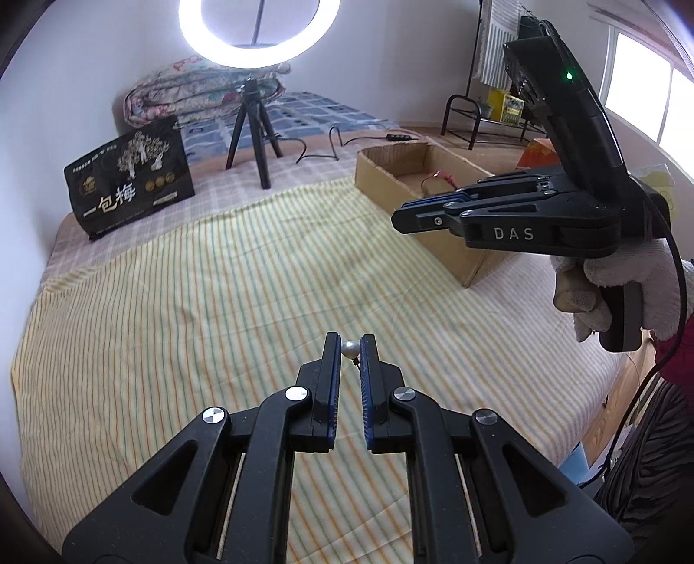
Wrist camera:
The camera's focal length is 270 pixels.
far object the pearl earring located at (x=350, y=348) vs the striped bedspread located at (x=217, y=303) ... The striped bedspread
depth reading for the surface at (x=244, y=211) ... 36.2 centimetres
sensor-to-surface at (x=168, y=83) distance ... 65.5 centimetres
true distance the surface at (x=501, y=112) to the pearl earring located at (x=350, y=348) ... 238.5 centimetres
Euclidean distance the surface at (x=526, y=226) to the striped bedspread located at (x=217, y=303) ... 26.6 centimetres
the surface at (x=526, y=226) depth estimate ... 9.8 centimetres
